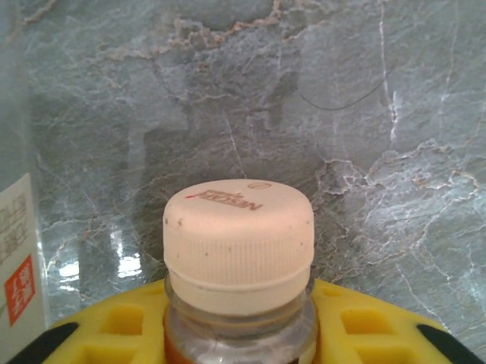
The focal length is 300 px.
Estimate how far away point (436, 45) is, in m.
0.068
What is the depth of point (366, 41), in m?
0.067
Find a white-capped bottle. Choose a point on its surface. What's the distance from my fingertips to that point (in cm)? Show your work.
Where the fingertips would meet: pixel (247, 291), depth ≈ 9.3 cm
White-capped bottle: pixel (238, 235), depth ≈ 5.4 cm
Forward = object depth - fingertip depth = 5.4 - 9.3 = -3.9 cm
Right of the fingertips ≈ -0.2 cm
Down from the fingertips ≈ -2.5 cm
Distance = √(forward² + right² + down²) = √((-3.9)² + (-0.2)² + (-2.5)²) = 4.6 cm
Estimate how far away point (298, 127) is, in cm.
7.5
